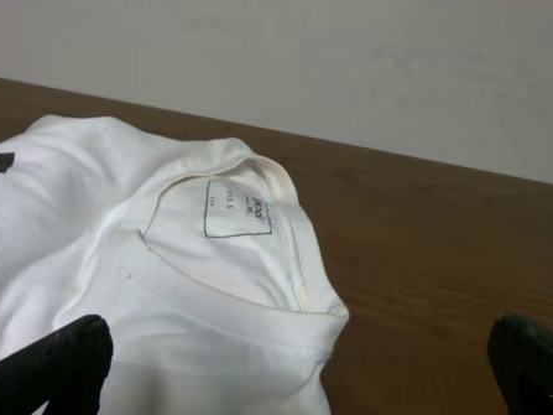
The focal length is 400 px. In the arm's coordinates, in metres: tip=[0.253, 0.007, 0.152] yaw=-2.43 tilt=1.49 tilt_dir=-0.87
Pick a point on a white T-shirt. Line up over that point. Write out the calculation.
White T-shirt: at (108, 221)
Spot straight below the gripper: below the image
Offset right in the image ~ -0.100 m
Offset up in the image ~ 0.130 m
Image right, in the arm's axes = (cos(yaw), sin(yaw)) = (cos(-2.43), sin(-2.43)) = (-0.757, -0.653)
Image up, in the arm's axes = (-sin(yaw), cos(yaw)) = (0.653, -0.757)
Move = offset right * image right + offset up * image up = -0.100 * (-0.757, -0.653) + 0.130 * (0.653, -0.757) = (0.161, -0.033) m
Target = tip + move = (0.253, 0.007) + (0.161, -0.033) = (0.414, -0.026) m
Length of the move = sqrt(0.161**2 + (-0.033)**2) = 0.164 m
Lined up to begin with (within 0.02 m)? 0.164 >= 0.02, so no
